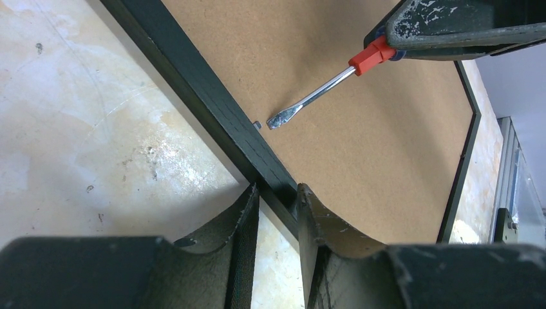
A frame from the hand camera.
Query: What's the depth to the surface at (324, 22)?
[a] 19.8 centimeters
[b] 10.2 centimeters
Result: a
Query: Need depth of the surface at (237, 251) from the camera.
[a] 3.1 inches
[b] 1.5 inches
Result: a
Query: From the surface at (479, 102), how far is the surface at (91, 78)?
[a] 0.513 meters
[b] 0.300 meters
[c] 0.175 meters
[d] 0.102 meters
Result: a
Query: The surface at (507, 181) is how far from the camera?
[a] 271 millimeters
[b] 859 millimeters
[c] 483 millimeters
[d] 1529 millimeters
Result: c
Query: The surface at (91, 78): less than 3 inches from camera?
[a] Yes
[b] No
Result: b
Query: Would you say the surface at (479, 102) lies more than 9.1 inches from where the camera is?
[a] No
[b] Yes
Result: b
